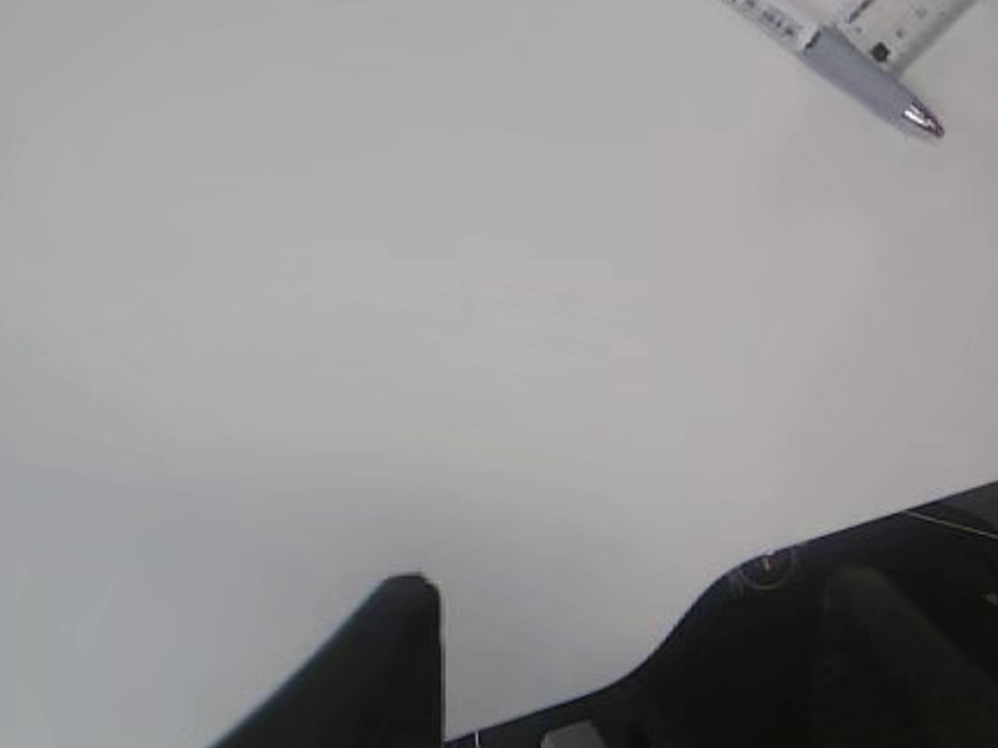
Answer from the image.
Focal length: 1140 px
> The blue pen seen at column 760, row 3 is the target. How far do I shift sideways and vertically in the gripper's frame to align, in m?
Right by 0.044 m, up by 0.046 m
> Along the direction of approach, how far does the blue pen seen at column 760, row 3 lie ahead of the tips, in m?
~0.290 m
